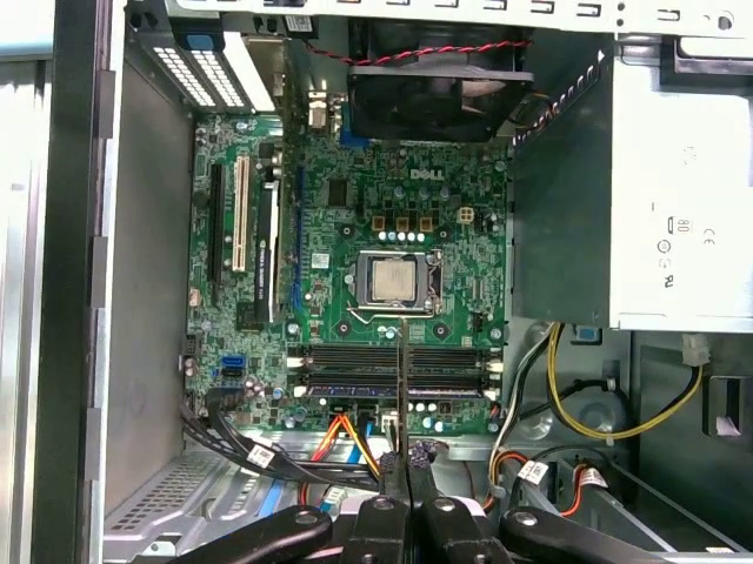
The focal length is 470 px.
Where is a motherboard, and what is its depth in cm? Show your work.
Position in the image: (331, 237)
Opposite edges: (190, 268), (504, 288)
Span in pixels = sqrt((504 - 190)^2 + (288 - 268)^2) = 315 px
Actual span ≈ 24.5 cm
Depth = focal length * actual span / span in pixels = 470 * 24.5 / 315 = 36.6 cm
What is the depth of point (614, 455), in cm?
36.5
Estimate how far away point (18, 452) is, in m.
0.367
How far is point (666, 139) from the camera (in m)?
0.226
